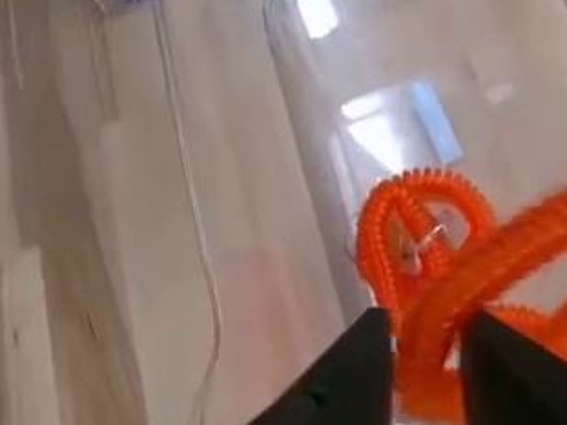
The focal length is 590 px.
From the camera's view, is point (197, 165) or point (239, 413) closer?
point (239, 413)

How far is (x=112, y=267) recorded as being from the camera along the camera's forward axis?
0.28 metres

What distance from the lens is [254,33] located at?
289 millimetres

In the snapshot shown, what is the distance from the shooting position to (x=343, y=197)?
9.65 inches

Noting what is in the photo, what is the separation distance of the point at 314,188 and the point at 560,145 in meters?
0.10

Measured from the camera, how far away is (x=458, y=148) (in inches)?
9.01

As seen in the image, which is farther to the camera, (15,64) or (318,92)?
(15,64)

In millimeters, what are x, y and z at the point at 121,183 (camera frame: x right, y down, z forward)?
(-76, -14, 297)

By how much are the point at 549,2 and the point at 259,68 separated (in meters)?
0.13

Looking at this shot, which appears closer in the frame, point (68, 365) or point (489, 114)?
point (489, 114)

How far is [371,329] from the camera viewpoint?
9.3 centimetres

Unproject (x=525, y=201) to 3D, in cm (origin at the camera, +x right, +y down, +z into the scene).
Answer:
(9.1, -0.4, 21.2)

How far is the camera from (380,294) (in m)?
0.21

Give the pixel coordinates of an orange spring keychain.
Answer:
[549, 256]

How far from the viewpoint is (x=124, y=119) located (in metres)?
0.31

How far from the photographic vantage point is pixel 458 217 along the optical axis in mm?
218

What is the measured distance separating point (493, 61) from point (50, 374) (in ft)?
0.78

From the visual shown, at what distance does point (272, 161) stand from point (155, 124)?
6.8 centimetres
